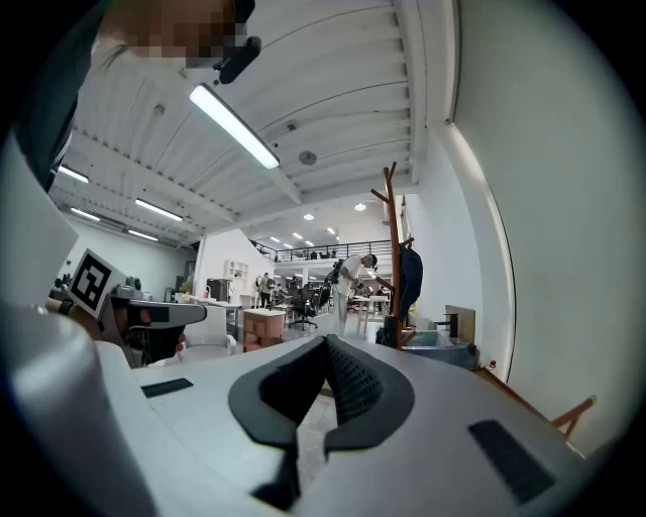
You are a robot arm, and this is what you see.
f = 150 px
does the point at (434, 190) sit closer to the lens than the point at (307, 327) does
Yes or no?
yes
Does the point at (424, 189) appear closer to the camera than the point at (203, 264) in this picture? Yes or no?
yes
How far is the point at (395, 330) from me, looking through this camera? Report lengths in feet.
approximately 1.7 feet
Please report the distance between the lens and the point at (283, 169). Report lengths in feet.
approximately 7.3 feet
